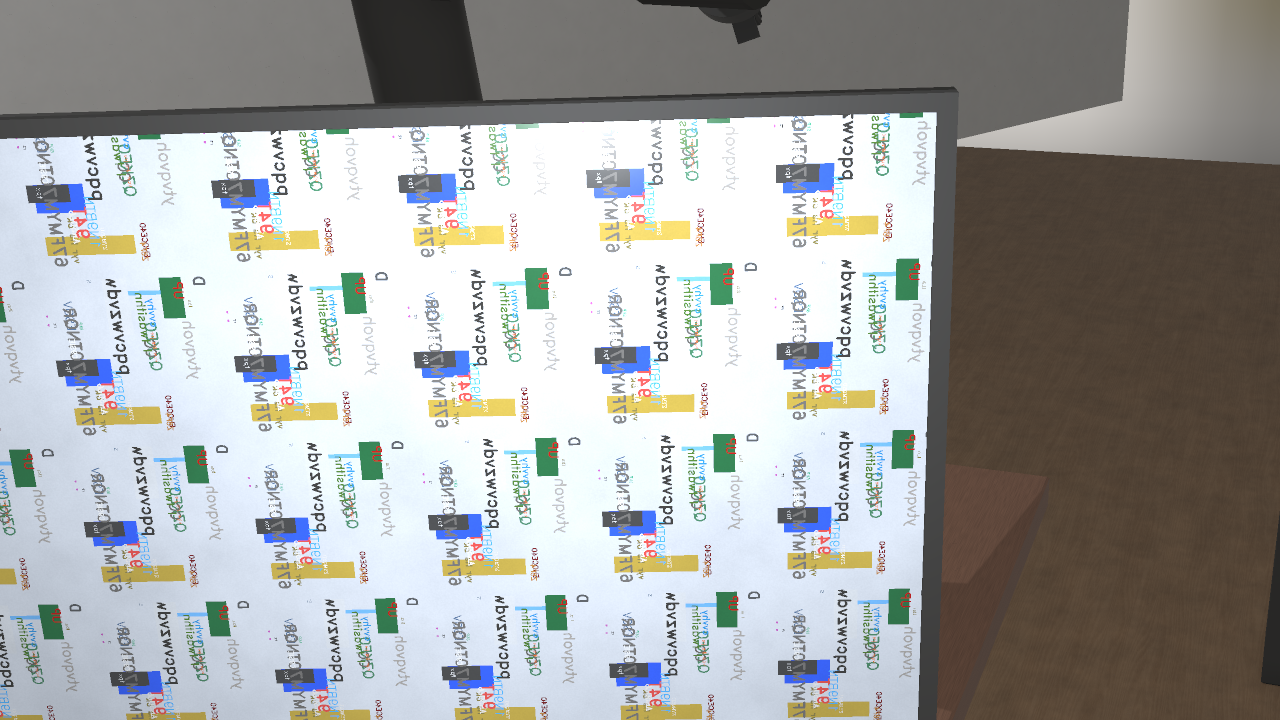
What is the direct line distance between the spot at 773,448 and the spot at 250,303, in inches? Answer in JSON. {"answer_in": 9.5}
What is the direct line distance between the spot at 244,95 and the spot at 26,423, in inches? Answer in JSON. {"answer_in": 139.5}
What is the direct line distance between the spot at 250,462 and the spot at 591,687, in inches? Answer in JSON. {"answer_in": 7.6}
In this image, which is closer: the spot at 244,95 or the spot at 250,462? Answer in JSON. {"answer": "spot at 250,462"}
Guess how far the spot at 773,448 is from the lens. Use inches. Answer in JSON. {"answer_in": 28.9}
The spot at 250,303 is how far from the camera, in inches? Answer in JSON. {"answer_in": 28.1}
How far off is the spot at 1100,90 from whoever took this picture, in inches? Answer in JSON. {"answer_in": 244.2}
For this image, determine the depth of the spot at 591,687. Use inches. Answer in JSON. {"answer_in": 30.7}
